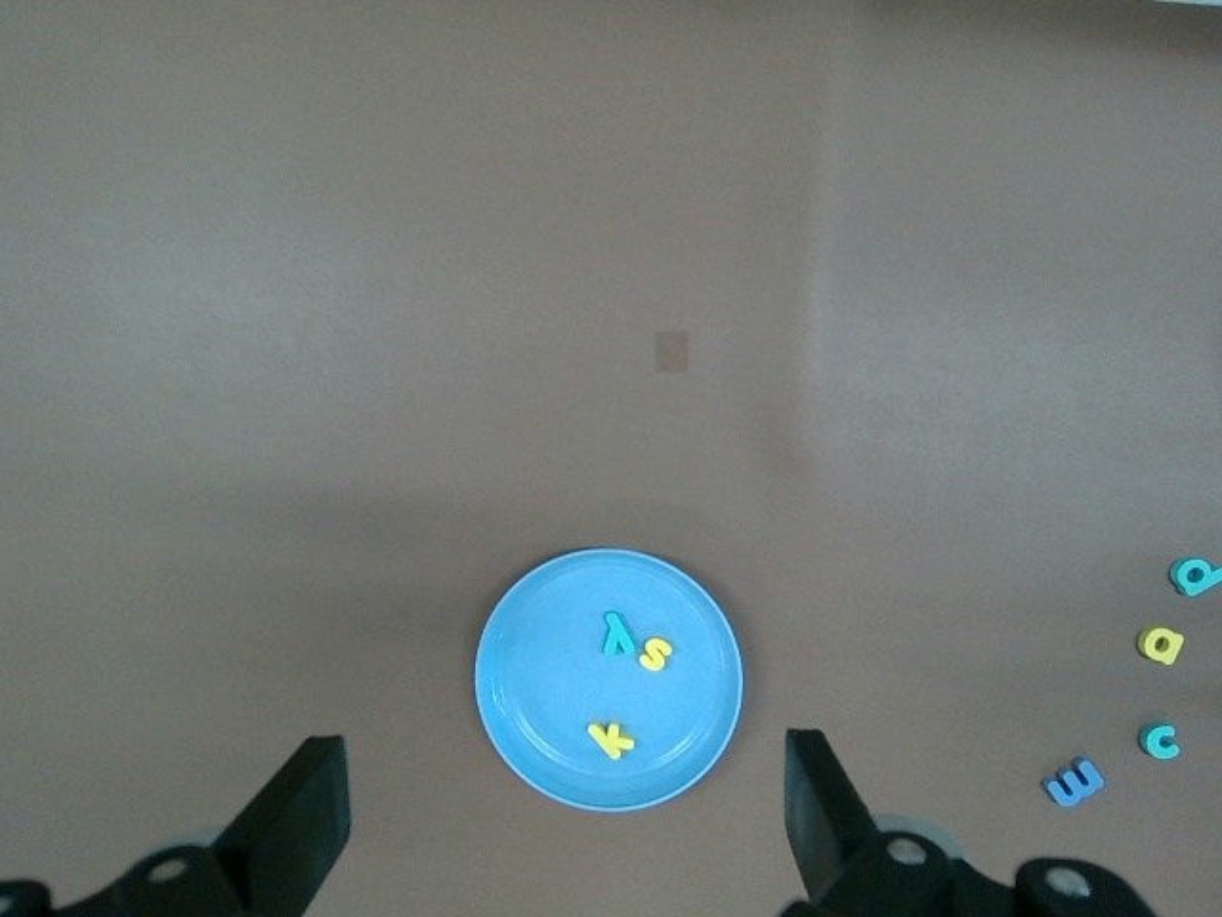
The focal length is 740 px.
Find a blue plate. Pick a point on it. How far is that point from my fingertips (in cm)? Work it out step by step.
Where the fingertips would meet: pixel (570, 746), depth: about 16.4 cm
Blue plate: pixel (554, 677), depth: about 56.4 cm
Forward = object depth - fingertip depth = 56.4 - 16.4 = 40.0 cm
Right of the fingertips: about -3.7 cm
Down from the fingertips: about 9.8 cm
Straight-line distance = sqrt(forward^2 + right^2 + down^2) = sqrt(40.0^2 + (-3.7)^2 + 9.8^2) = 41.3 cm
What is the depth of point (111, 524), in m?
0.58
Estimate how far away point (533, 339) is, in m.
0.55
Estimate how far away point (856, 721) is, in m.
0.56
